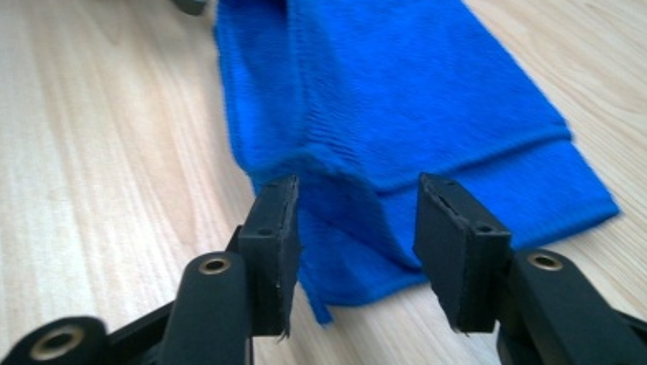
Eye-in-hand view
Is distance camera to the point at (579,235) smaller than 10 cm? (Y/N) Answer: N
How much distance separates the camera from the point at (414,25)? Answer: Around 21.2 cm
Estimate the distance between the camera and the point at (384,65). Answer: Around 19.7 cm
